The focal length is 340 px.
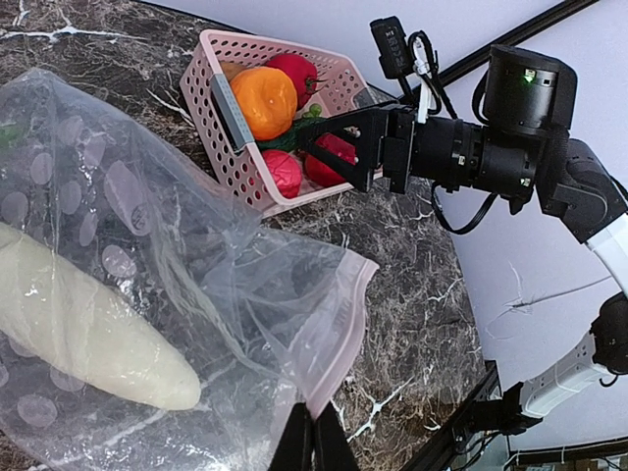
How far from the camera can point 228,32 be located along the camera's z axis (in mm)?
316

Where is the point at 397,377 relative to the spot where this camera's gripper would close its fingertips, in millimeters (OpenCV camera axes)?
(131, 148, 353)

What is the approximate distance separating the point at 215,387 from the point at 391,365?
0.888ft

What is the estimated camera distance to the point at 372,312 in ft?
1.484

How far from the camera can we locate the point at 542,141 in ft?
0.697

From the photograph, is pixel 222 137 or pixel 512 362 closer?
pixel 222 137

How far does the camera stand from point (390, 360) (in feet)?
1.461

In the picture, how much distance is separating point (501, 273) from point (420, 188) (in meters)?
0.290

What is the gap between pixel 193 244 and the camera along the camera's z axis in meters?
0.308

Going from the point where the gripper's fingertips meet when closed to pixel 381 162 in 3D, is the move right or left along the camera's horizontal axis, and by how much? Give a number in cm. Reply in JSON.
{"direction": "right", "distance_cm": 5.6}

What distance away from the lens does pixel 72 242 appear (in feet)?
0.783

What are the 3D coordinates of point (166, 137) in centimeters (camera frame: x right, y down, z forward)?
(-14.6, -10.4, 32.3)

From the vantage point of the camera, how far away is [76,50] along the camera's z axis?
0.889ft

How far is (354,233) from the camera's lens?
48.2 centimetres

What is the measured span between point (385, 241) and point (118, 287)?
39.9cm

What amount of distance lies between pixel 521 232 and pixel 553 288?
154 millimetres

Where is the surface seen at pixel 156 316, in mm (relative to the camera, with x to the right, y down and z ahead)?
(-127, 68, 264)

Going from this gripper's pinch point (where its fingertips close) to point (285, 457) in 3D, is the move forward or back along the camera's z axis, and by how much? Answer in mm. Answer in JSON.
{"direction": "back", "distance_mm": 28}

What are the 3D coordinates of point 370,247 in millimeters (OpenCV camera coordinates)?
(97, 16, 496)

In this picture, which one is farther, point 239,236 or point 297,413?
point 239,236

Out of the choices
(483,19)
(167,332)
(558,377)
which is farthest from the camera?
(483,19)

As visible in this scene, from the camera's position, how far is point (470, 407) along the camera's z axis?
0.541 meters

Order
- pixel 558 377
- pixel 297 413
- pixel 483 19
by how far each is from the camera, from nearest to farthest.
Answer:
pixel 297 413 → pixel 558 377 → pixel 483 19

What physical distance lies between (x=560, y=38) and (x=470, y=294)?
685 millimetres

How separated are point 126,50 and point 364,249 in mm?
416

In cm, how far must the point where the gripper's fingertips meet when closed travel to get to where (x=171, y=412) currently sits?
20.4
